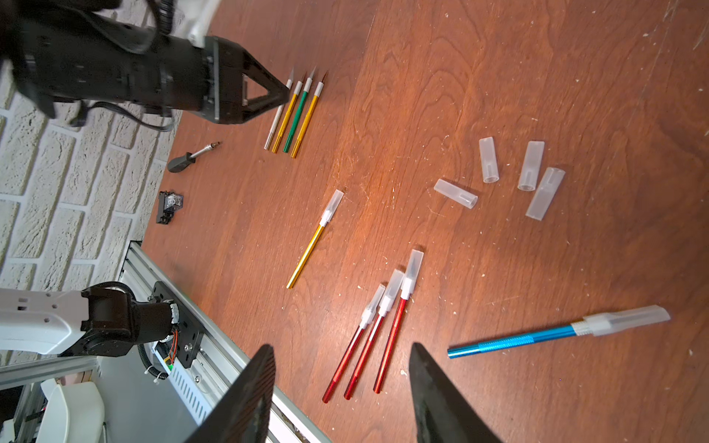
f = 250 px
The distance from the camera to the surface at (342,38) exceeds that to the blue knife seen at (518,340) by 16.5 centimeters.
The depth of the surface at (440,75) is 27.5 centimeters.
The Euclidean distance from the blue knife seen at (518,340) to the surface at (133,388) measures 69.4 centimeters.
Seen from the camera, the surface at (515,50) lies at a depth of 23.9 centimeters.
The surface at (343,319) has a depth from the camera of 29.0 centimeters.
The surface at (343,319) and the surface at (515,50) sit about 31.3 centimeters from each other.
